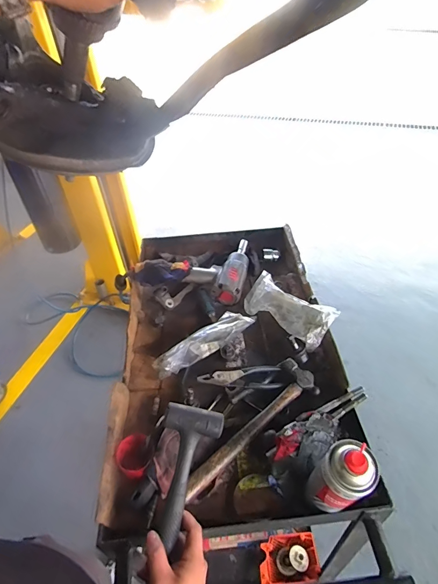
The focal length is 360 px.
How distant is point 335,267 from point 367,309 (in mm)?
326

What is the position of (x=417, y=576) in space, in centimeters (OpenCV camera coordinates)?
(58.6, 83.9, 105.2)

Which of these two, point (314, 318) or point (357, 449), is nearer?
point (357, 449)

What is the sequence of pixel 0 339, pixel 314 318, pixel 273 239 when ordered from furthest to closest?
pixel 0 339 → pixel 273 239 → pixel 314 318

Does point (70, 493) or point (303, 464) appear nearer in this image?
point (303, 464)

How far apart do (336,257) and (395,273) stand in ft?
1.159

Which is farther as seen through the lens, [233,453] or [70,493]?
[70,493]

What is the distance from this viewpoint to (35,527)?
1410 millimetres

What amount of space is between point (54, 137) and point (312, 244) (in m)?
2.077

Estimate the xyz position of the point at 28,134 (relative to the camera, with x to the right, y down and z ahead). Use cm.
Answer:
(-20.3, -16.7, 38.1)

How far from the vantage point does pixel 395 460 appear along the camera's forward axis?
130.9cm

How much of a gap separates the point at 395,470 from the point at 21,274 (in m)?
2.049

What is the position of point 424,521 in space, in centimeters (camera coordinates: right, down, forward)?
(64.7, 72.5, 112.2)

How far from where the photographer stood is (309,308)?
0.800 metres

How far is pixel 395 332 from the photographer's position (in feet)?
5.893

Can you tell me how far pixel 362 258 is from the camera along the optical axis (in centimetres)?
226.4

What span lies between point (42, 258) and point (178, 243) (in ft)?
4.160

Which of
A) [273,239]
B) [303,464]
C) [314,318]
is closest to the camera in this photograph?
[303,464]

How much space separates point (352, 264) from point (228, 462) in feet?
5.881

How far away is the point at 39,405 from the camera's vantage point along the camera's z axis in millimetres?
1658

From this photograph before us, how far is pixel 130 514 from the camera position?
1.891ft

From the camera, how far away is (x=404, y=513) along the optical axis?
1.190 metres

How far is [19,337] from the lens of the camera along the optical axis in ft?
6.305
